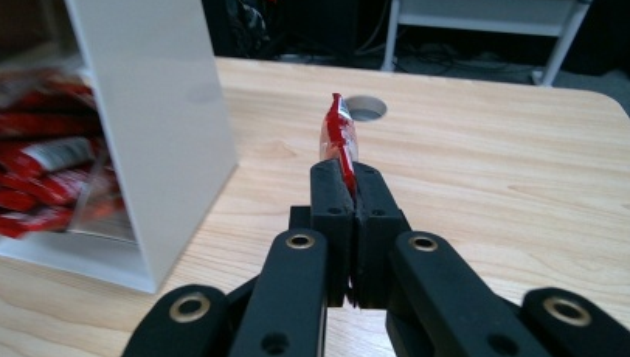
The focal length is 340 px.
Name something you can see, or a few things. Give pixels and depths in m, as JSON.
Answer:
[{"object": "white box", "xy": [154, 123], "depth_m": 0.180}]

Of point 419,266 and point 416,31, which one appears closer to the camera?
point 419,266

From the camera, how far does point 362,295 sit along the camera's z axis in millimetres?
83

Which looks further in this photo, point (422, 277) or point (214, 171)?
point (214, 171)

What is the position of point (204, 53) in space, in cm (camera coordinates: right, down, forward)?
(-7.1, -8.0, 21.6)

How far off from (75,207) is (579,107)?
0.424 m

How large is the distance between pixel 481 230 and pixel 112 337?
0.777ft

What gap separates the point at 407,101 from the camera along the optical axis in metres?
0.353

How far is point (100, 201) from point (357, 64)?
1.693 metres

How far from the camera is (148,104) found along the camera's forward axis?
173mm

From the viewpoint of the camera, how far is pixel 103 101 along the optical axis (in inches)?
5.72

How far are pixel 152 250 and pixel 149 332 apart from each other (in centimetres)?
15.8

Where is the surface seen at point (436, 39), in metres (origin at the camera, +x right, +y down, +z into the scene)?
(0.686, -0.782, 1.890)

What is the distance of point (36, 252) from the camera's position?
22.8 centimetres

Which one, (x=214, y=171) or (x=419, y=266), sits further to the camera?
(x=214, y=171)

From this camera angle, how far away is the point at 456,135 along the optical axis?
1.012ft

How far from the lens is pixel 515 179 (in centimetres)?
26.5

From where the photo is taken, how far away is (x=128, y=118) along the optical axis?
161mm
